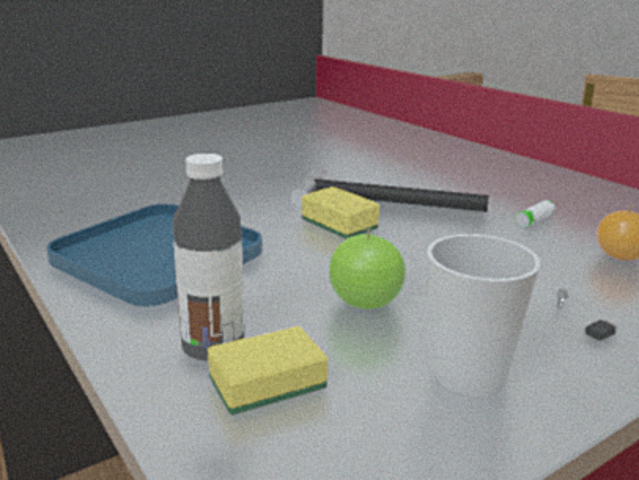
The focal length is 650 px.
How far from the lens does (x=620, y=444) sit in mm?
531

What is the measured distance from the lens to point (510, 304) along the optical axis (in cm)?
50.6

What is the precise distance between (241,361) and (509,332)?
214 mm

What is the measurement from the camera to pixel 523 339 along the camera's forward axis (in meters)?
0.630

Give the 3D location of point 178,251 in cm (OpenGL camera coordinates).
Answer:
(-12.1, -0.9, -55.3)

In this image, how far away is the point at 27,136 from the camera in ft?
4.234

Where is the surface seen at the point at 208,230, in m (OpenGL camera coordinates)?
(-0.092, 0.008, -0.536)

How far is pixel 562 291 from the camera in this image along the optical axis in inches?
27.47

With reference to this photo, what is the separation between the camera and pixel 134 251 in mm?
788

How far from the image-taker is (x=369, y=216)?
850 mm

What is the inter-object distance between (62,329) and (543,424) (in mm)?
441

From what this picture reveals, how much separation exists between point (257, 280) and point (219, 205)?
202 mm

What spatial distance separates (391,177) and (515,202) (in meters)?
0.206

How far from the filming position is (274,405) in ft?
1.747

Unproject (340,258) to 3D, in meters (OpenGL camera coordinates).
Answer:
(0.021, -0.018, -0.649)

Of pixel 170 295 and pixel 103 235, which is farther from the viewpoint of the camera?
pixel 103 235

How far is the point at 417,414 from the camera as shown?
1.728ft

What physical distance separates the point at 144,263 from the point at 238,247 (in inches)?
9.33

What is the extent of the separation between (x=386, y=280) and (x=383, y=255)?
0.025 m
